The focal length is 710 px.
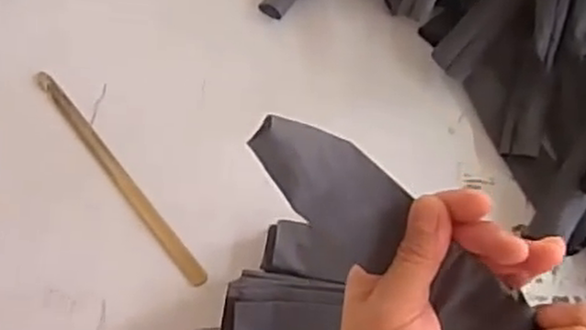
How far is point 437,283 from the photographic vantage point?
351 millimetres

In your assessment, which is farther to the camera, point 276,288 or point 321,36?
point 321,36

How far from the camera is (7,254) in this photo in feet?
2.018

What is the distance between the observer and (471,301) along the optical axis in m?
0.349

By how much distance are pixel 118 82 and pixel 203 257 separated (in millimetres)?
210

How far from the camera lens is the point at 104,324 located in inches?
23.02

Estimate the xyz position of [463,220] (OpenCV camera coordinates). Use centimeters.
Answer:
(8.2, 2.6, 34.3)

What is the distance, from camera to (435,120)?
671 mm

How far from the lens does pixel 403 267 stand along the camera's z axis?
34.7cm

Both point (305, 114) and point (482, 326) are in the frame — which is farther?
point (305, 114)

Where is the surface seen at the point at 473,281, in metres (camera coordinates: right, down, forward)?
(0.088, 0.057, 0.349)

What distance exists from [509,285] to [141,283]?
346 millimetres

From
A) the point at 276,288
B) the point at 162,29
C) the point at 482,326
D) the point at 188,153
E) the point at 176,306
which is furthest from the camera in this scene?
the point at 162,29

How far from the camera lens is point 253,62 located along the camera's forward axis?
0.706 metres

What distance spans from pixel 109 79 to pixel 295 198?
413mm

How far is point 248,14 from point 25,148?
259mm

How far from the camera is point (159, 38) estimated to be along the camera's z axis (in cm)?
73.8

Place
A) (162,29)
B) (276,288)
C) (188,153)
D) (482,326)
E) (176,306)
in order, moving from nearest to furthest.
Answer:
(482,326)
(276,288)
(176,306)
(188,153)
(162,29)

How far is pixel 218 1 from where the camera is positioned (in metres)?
0.757

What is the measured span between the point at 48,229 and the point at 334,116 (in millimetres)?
276

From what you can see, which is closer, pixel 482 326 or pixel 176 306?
pixel 482 326

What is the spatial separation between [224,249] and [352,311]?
26.9cm

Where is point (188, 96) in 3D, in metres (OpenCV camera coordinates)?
(-0.102, -0.067, 0.695)
